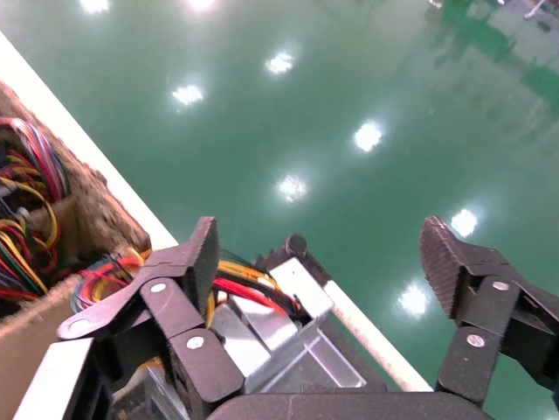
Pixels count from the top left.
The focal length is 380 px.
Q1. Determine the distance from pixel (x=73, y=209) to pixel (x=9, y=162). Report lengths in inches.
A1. about 2.7 in

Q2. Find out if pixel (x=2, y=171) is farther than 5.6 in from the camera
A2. yes

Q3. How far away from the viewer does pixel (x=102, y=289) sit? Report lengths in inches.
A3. about 11.5 in

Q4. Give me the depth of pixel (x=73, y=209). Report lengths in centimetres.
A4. about 34.1 cm

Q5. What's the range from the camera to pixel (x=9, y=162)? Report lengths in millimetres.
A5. about 339 mm

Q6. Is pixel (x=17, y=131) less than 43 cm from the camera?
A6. yes

